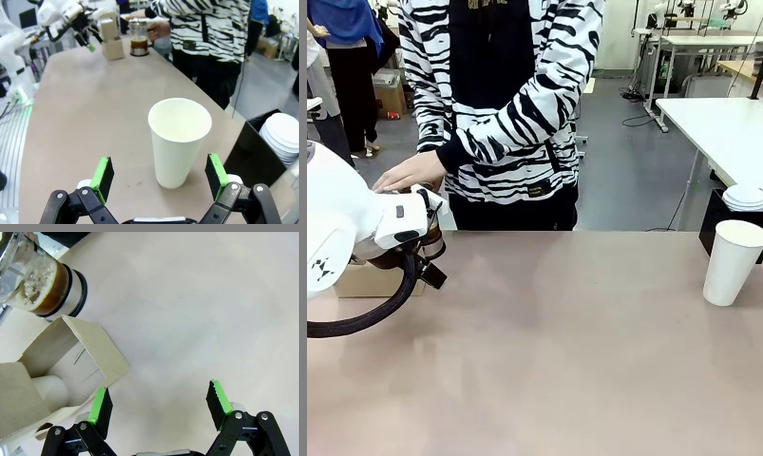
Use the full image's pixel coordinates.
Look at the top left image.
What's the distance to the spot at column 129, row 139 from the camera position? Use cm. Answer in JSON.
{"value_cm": 41.7}
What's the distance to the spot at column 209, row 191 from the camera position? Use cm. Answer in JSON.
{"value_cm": 30.5}
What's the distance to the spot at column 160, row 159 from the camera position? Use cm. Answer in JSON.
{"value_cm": 24.8}
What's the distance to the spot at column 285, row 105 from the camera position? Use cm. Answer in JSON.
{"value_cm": 193.9}
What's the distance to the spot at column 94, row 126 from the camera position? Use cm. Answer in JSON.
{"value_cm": 45.3}
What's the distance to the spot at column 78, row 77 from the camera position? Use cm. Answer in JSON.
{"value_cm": 67.2}
